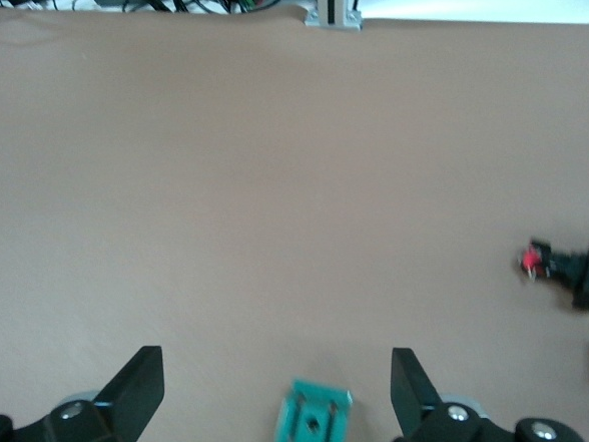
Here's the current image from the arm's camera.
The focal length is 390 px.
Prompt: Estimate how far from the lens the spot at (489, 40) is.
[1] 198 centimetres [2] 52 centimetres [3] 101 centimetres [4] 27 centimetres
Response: [2]

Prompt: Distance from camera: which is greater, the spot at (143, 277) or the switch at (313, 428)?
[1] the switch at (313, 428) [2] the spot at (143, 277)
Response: [2]

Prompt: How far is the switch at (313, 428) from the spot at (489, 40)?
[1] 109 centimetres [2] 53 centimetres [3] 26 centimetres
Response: [2]

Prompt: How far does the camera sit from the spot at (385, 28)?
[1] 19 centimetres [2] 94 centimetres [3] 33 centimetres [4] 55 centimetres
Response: [4]

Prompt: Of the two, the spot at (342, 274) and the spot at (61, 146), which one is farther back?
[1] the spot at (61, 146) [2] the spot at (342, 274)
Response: [1]

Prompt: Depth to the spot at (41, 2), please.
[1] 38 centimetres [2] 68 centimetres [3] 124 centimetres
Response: [2]

